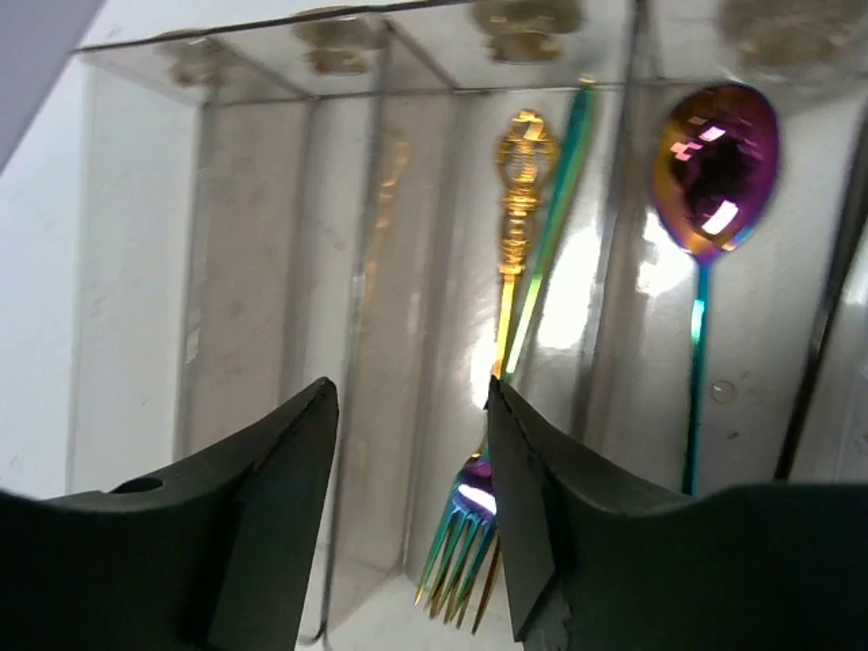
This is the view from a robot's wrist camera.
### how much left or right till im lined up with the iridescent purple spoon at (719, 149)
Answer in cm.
Right 9.2cm

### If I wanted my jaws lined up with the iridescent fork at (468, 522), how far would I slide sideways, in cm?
Right 2.0cm

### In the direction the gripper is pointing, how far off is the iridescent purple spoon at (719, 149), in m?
Around 0.062m

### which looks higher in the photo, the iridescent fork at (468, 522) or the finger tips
The finger tips

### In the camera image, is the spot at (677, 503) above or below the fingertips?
Below

